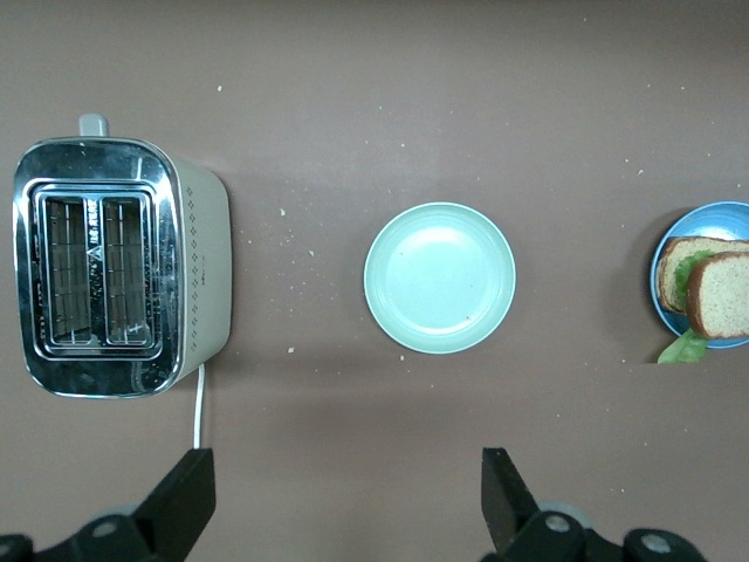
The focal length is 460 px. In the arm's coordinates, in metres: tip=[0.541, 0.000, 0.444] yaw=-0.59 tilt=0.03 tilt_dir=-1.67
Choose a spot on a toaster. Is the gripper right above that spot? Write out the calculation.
Toaster: at (121, 223)
Spot straight below the gripper: (365, 296)
Offset right in the picture ~ -0.236 m
Offset up in the picture ~ 0.095 m
Picture right, in the arm's axes = (cos(yaw), sin(yaw)) = (cos(-0.59), sin(-0.59)) = (0.831, -0.556)
Picture up, in the arm's axes = (-sin(yaw), cos(yaw)) = (0.556, 0.831)
Move = offset right * picture right + offset up * picture up = -0.236 * (0.831, -0.556) + 0.095 * (0.556, 0.831) = (-0.143, 0.210) m
Goal = tip + move = (0.541, 0.000) + (-0.143, 0.210) = (0.398, 0.210) m
Length of the move = sqrt((-0.143)**2 + 0.210**2) = 0.254 m
Lined up (within 0.02 m)? 0.254 >= 0.02, so no
